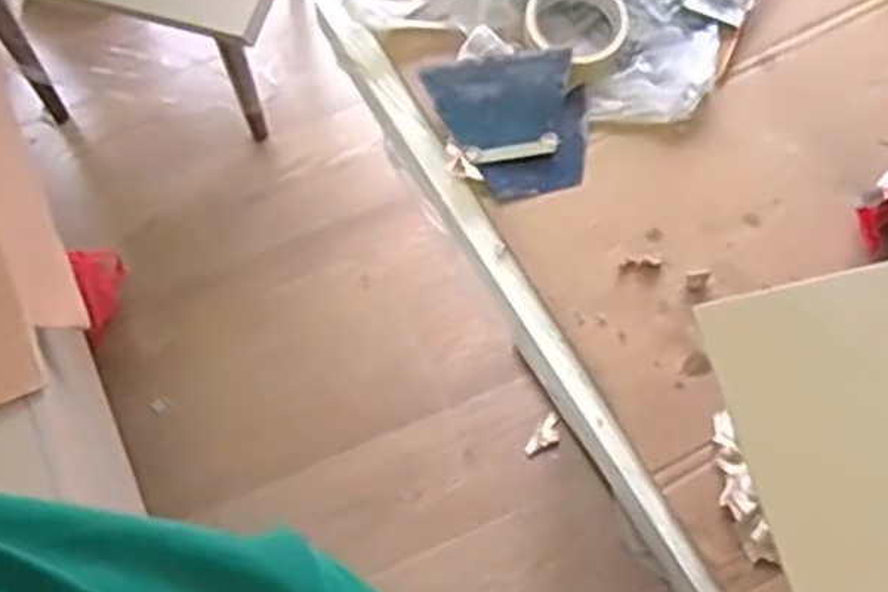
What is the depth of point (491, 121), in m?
0.866
